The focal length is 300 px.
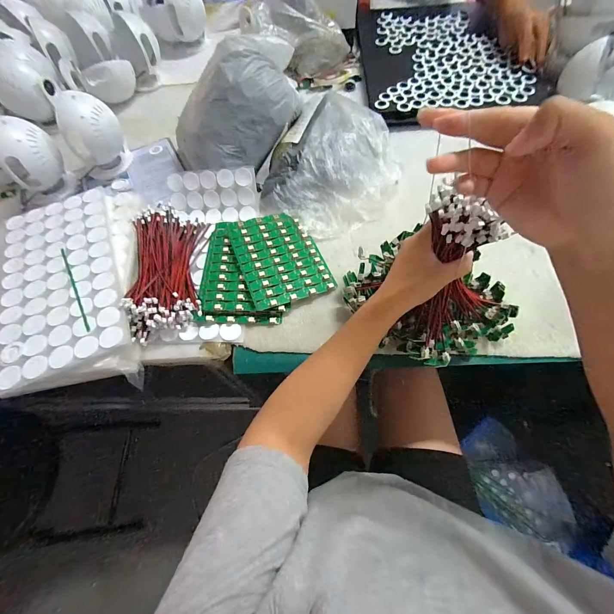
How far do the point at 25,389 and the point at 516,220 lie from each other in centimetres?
54.6

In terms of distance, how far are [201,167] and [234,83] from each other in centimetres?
13.5

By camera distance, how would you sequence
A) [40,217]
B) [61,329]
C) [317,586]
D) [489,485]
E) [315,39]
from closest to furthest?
[317,586]
[61,329]
[40,217]
[315,39]
[489,485]

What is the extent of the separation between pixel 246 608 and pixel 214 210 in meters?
0.504

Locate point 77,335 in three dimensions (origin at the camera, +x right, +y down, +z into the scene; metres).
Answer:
(-0.296, 0.036, 0.381)

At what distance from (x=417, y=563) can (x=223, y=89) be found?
628 mm

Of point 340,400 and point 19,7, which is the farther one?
point 19,7

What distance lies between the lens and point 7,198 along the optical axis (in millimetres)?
574

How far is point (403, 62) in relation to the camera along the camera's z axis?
0.667m

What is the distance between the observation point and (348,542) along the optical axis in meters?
0.260

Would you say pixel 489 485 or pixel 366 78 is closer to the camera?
pixel 366 78

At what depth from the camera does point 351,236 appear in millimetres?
490

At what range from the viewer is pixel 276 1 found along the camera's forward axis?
651 millimetres

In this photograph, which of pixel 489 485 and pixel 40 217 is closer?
pixel 40 217

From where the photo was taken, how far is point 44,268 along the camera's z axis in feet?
1.420

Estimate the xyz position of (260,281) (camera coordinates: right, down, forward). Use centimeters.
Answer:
(-6.7, -3.7, 42.9)

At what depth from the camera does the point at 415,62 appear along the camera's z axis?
659 millimetres

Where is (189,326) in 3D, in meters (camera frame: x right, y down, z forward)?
(-0.170, 0.029, 0.430)

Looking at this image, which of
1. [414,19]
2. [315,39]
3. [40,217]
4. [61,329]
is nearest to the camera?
[61,329]

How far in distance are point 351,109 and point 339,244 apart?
0.248 m

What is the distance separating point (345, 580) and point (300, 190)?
491 mm

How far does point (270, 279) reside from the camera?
43.3cm

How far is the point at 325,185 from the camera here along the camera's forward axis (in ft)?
1.615
